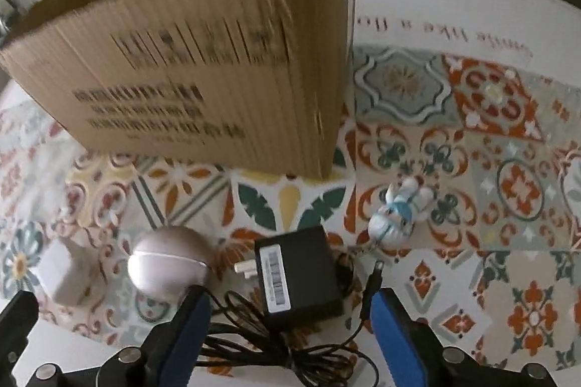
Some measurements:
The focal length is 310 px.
1. With the photo rotated by one half turn, is the small white-and-blue rabbit figurine at x=398, y=217 to the right or left of the black power adapter at x=299, y=278?
left
2. If a crop mistakenly cut the silver egg at x=170, y=267 out of the photo, which half was kept, right or left?
right
3. Is the silver egg at x=170, y=267 lost if only the right half of the frame is kept?
yes
4. If the photo is revealed on screen with an upward wipe, which of the black power adapter at x=299, y=278 or the small white-and-blue rabbit figurine at x=398, y=217 shows up first?
the black power adapter
5. If the image is covered over from the bottom upward, is the small white-and-blue rabbit figurine at x=398, y=217 hidden before the black power adapter at x=299, y=278?
no
